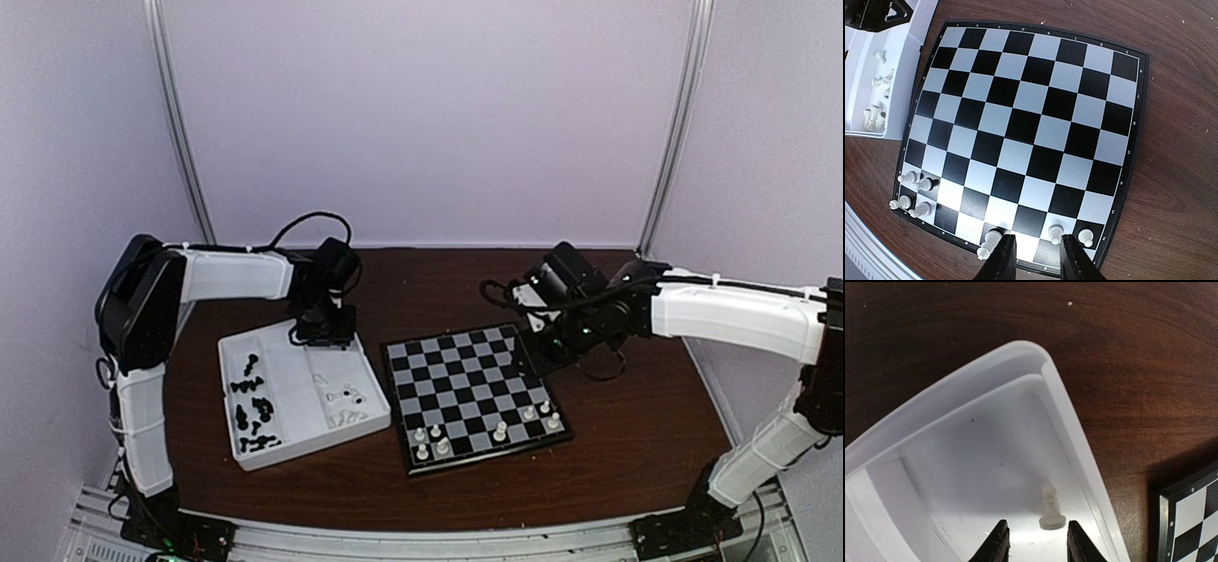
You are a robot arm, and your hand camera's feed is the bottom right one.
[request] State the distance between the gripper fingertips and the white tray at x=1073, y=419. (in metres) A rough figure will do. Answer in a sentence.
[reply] Right now, the white tray at x=1073, y=419 is 0.06 m from the gripper tips.
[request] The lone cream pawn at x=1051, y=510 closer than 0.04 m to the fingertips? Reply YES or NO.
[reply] YES
